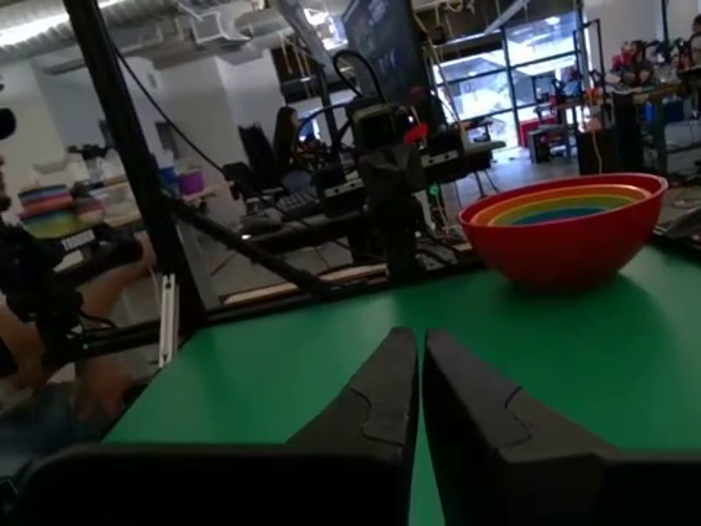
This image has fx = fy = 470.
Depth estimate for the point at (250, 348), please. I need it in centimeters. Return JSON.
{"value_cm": 66.3}
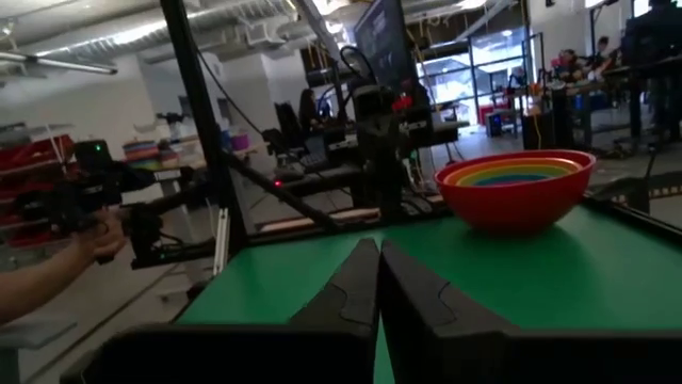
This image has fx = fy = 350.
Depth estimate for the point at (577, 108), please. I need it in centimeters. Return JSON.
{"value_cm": 395.1}
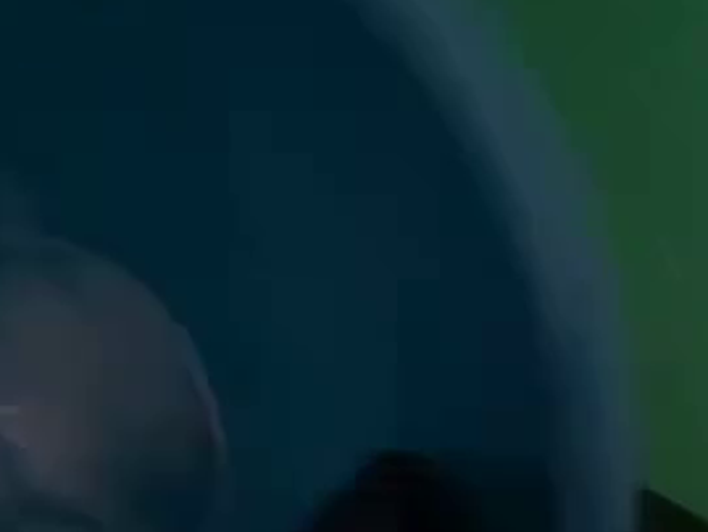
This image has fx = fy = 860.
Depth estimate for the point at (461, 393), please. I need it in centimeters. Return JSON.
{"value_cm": 10.0}
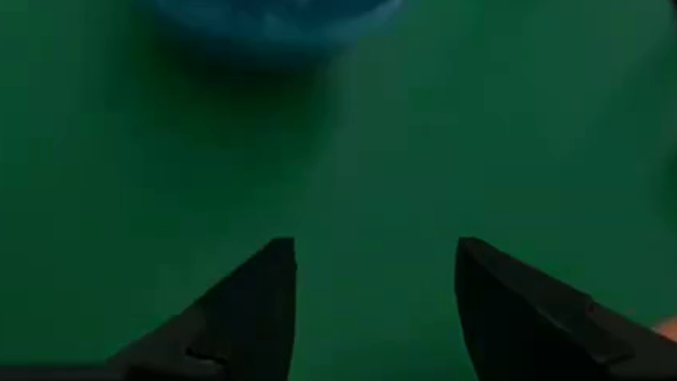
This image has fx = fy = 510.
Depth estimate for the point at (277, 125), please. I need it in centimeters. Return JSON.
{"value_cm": 24.8}
